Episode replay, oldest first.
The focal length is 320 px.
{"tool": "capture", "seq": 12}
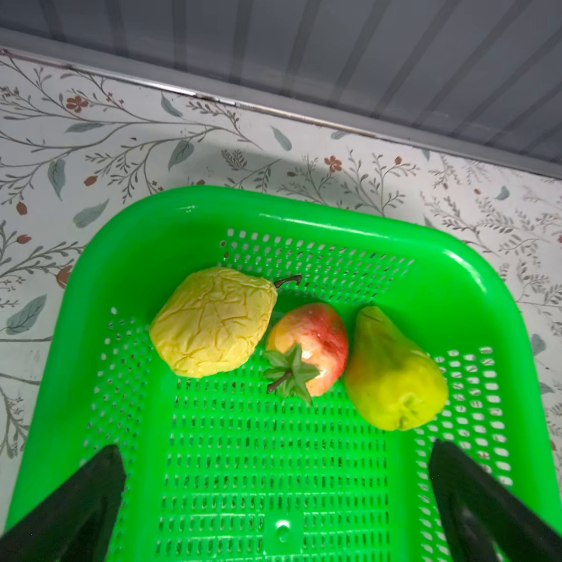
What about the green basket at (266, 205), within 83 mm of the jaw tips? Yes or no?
No.
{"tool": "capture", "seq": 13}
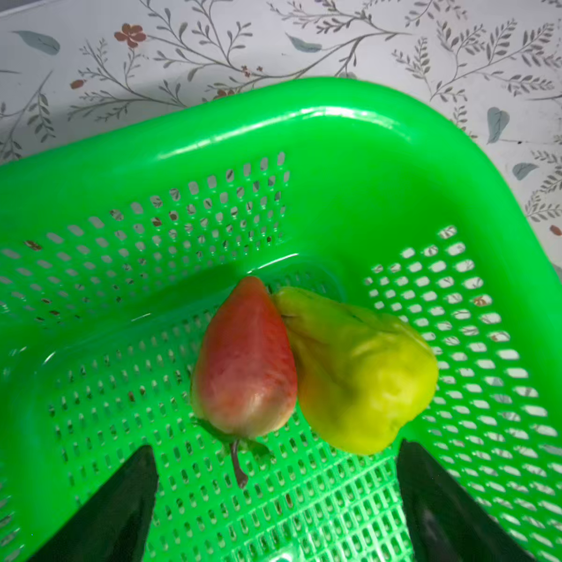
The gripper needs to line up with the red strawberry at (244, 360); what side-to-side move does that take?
Left by 13 mm.
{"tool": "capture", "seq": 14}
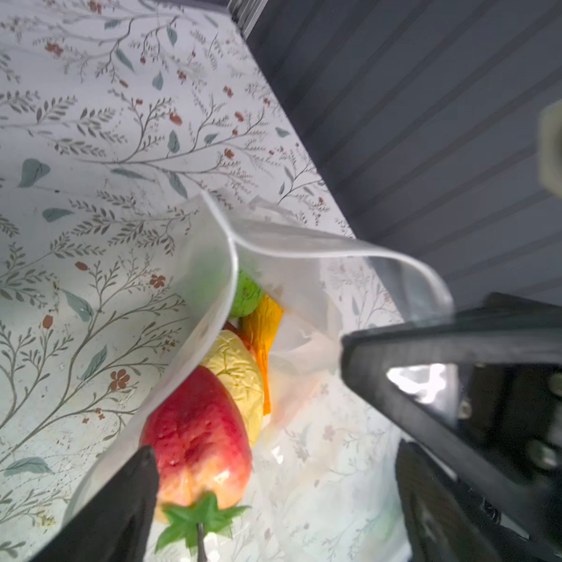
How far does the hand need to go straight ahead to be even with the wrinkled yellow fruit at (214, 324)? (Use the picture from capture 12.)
96 mm.
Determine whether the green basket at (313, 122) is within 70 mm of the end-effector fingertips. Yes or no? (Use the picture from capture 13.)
No.
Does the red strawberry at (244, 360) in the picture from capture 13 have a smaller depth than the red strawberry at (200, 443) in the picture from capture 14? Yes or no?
Yes.
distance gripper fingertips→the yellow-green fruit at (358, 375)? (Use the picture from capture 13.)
51 mm.
